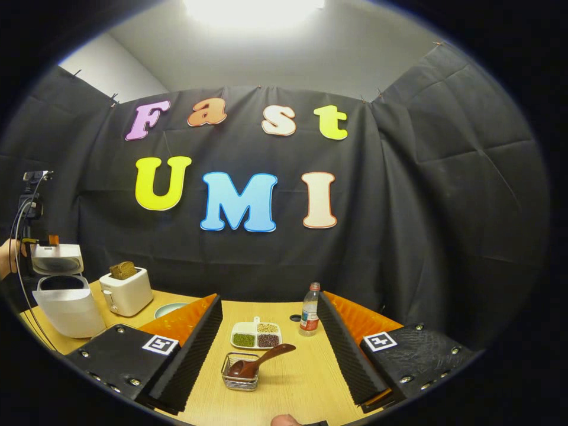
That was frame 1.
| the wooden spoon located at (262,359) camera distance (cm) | 24.8 |
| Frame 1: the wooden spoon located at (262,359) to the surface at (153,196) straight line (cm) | 89.6 |
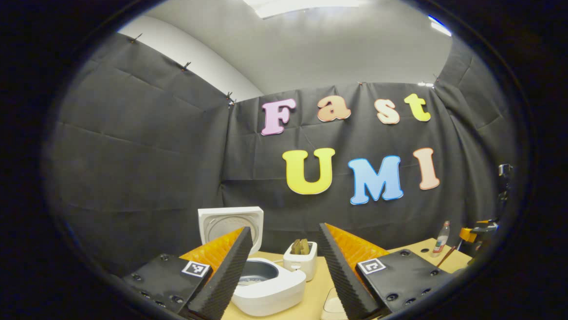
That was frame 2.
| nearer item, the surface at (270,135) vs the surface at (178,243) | surface at (178,243) |
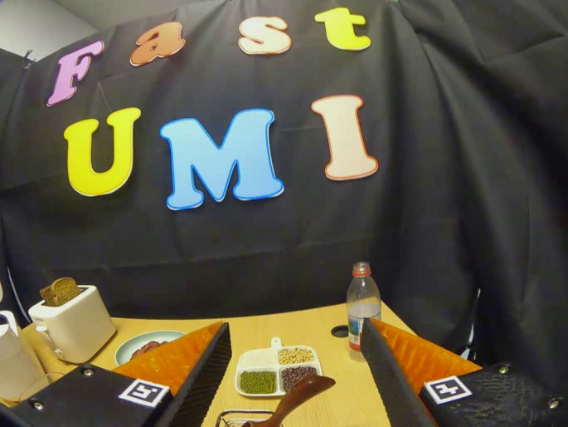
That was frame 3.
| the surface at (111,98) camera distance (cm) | 70.4 |
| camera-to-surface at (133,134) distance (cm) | 71.9 |
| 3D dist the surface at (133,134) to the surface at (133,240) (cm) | 38.0 |
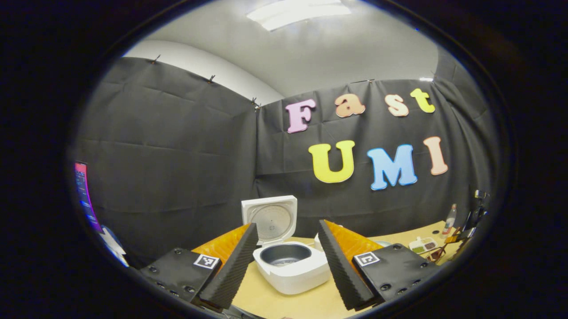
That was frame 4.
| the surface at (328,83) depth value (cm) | 255.3 |
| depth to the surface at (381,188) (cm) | 77.1 |
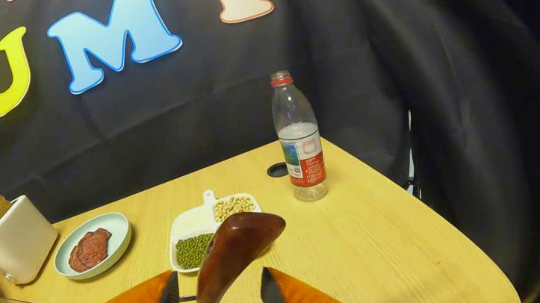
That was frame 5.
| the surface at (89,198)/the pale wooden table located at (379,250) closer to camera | pale wooden table located at (379,250) |
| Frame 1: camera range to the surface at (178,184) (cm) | 80.4 |
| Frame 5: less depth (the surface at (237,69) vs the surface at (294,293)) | surface at (294,293) |
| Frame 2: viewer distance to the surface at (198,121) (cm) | 104.0 |
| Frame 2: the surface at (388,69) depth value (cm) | 171.8 |
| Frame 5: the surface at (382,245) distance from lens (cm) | 24.8 |
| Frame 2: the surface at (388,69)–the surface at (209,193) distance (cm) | 312.6 |
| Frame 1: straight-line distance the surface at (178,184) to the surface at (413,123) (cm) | 122.9 |
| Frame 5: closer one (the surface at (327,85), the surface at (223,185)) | surface at (223,185) |
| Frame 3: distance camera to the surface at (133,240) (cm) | 72.4 |
